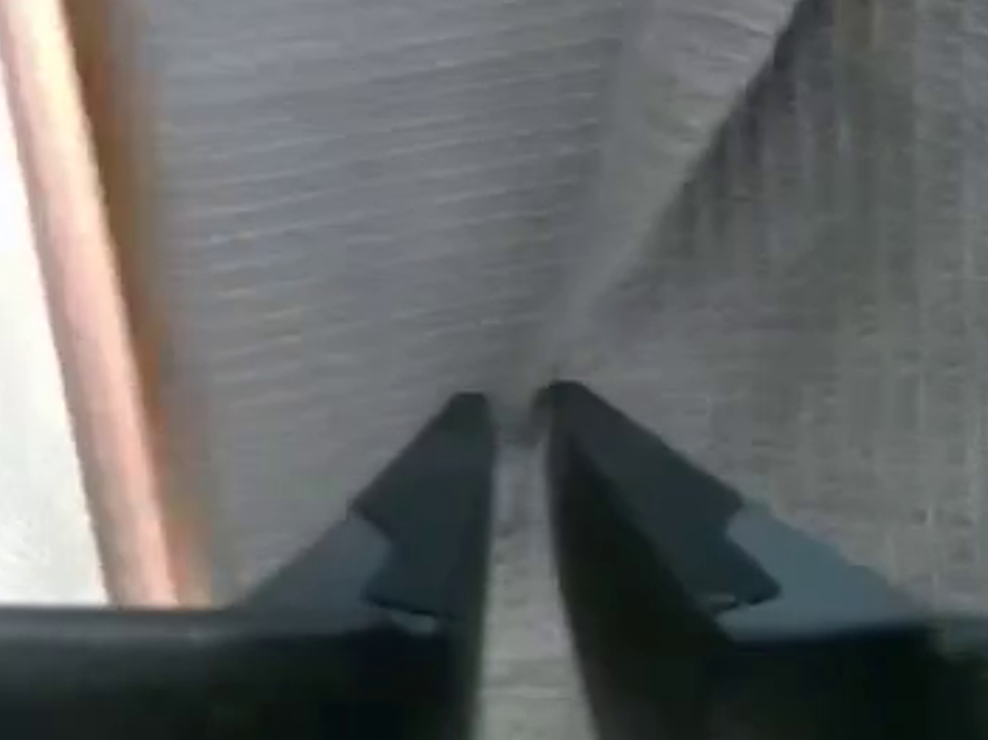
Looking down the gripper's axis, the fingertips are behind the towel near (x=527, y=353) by 16 mm.
